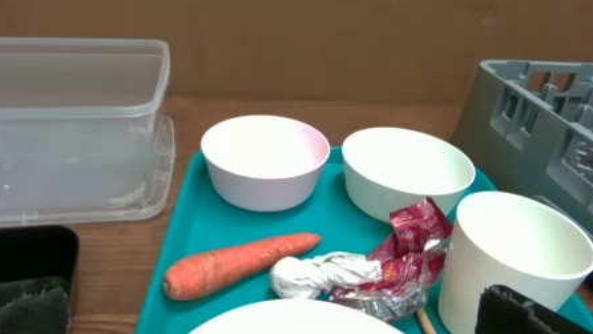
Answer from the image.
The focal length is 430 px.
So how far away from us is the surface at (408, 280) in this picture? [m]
about 0.298 m
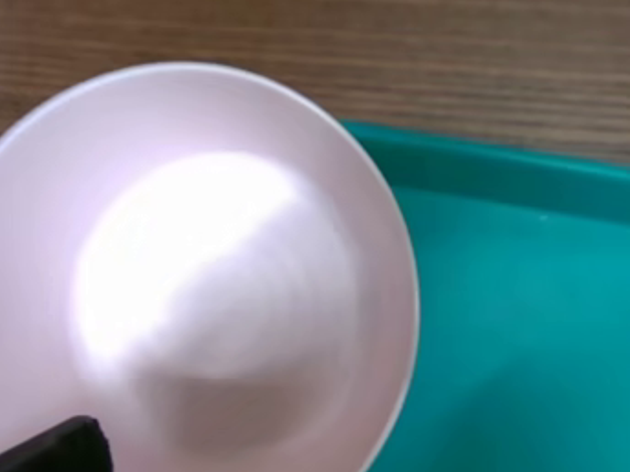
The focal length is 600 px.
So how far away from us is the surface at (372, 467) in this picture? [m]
about 0.178 m
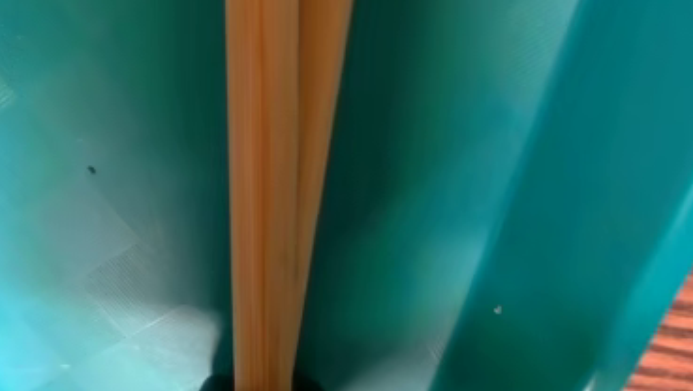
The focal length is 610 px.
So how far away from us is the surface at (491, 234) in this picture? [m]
about 0.084 m
